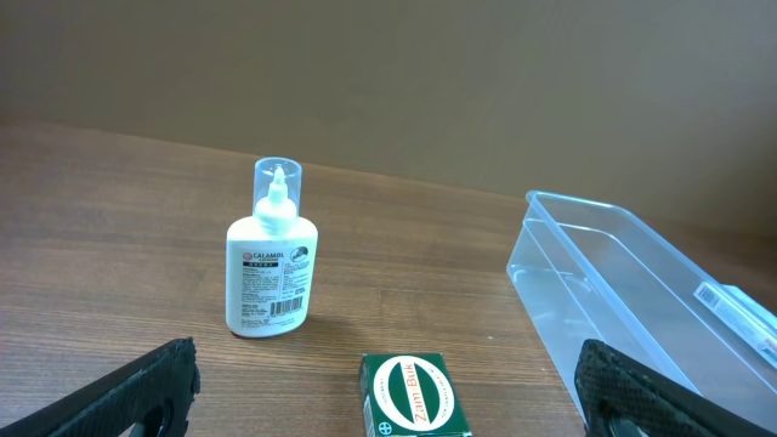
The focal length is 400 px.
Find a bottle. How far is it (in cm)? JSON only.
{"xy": [271, 237], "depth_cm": 26.2}
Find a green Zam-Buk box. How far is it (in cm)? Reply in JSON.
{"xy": [408, 395], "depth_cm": 26.2}
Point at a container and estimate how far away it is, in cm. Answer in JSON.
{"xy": [578, 281], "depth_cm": 33.5}
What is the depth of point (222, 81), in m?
0.540
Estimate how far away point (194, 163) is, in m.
0.536
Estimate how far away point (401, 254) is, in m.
0.454
